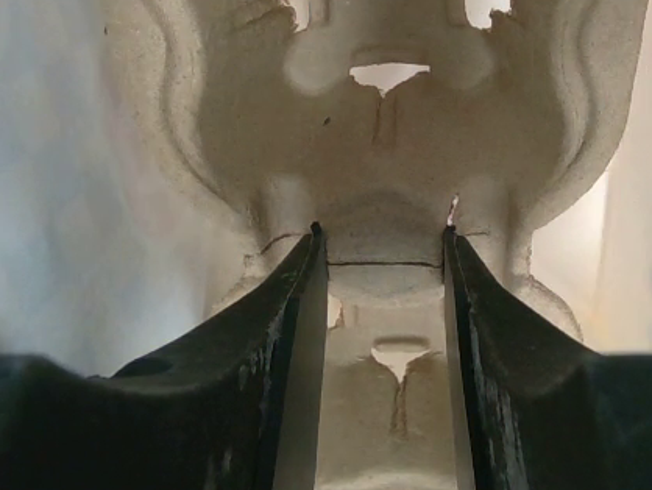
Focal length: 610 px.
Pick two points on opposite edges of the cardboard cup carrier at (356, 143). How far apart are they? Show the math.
Actual size ≈ 10.2 cm
Edge pixels: (142, 143), (616, 143)
Size in the image = 616 − 142 = 474 px
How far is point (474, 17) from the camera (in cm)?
16.0
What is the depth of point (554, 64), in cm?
12.4
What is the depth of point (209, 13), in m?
0.127
